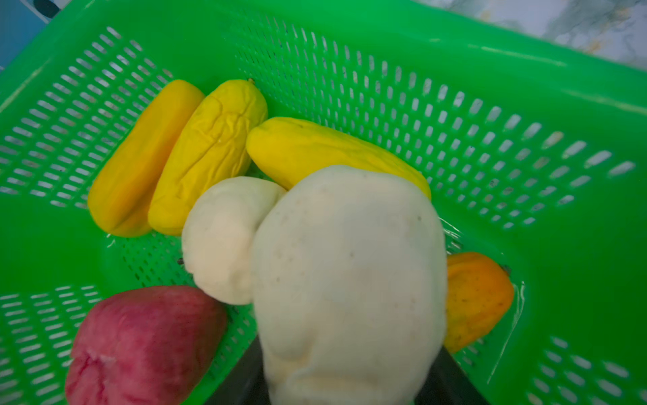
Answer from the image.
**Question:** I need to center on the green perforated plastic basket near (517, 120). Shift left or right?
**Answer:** Right.

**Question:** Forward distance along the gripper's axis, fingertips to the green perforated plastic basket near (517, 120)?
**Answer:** About 0.029 meters.

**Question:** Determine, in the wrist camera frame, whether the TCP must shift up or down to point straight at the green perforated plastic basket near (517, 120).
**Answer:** Up.

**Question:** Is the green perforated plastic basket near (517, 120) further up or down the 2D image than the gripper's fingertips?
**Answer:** Up.

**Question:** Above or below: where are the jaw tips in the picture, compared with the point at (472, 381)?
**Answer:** Above.

